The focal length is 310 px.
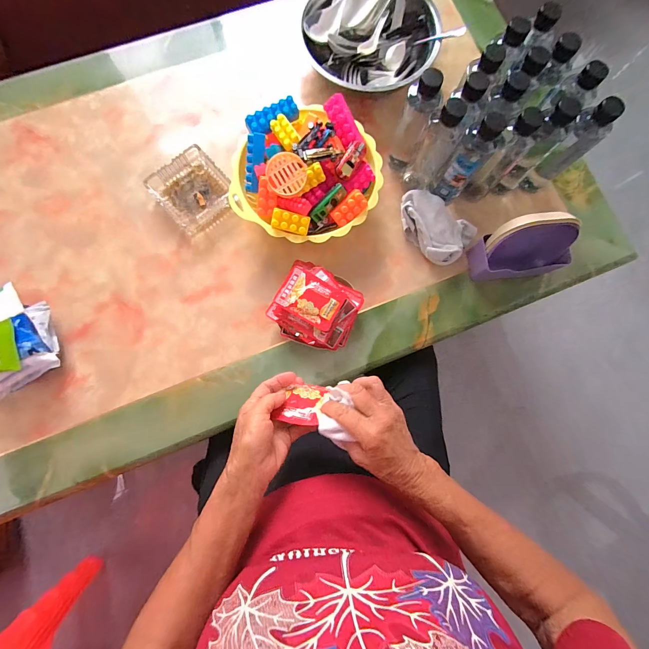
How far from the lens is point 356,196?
50.1 cm

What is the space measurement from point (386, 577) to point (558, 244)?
525mm

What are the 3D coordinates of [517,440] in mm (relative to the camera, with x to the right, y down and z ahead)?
(612, 368, 986)

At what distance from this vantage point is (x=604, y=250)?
1.907 ft

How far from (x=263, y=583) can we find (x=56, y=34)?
1517 millimetres

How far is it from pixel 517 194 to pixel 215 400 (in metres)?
0.686

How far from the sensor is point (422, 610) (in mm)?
217

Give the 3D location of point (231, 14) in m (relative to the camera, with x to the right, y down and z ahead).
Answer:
(-0.194, -0.646, 0.648)

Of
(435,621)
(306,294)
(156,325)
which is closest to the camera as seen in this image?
(435,621)

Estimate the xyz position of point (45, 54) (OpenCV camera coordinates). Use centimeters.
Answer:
(-86.6, -83.8, 96.7)

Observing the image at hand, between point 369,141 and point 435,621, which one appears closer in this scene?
point 435,621

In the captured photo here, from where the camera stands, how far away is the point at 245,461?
319 millimetres

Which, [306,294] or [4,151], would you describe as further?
[4,151]

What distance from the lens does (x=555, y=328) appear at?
3.983 ft

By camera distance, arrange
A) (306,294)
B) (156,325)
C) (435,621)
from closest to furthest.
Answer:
(435,621) → (306,294) → (156,325)

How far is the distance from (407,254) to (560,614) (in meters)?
0.491

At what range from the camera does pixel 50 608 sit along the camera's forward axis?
0.727 m

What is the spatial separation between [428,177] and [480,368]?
0.677 meters

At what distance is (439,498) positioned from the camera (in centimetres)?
32.0

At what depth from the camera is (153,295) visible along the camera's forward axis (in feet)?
1.818

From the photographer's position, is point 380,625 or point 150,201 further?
point 150,201

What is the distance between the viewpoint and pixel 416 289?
564mm

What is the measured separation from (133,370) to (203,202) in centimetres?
32.1
